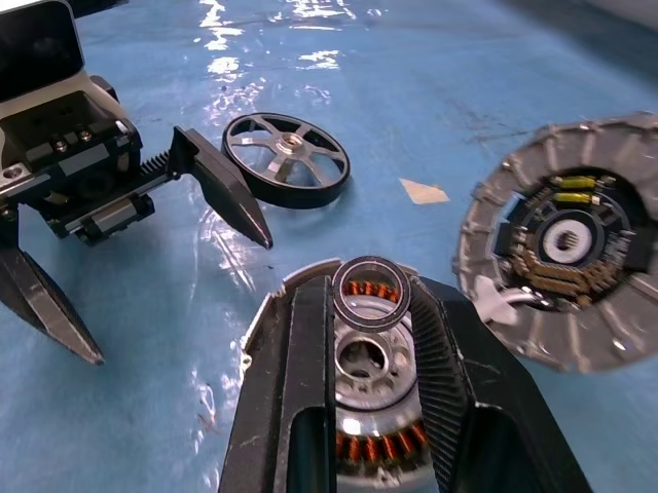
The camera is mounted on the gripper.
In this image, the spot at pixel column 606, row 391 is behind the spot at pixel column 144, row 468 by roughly 0.9 inches.
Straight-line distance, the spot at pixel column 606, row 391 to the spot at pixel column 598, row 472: 1.5 inches.
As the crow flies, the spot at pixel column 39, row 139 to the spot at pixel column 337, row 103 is 9.5 inches.
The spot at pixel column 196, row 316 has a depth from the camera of 7.9 inches.
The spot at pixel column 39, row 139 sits 6.2 inches from the camera.
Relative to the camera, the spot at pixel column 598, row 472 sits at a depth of 6.2 inches.
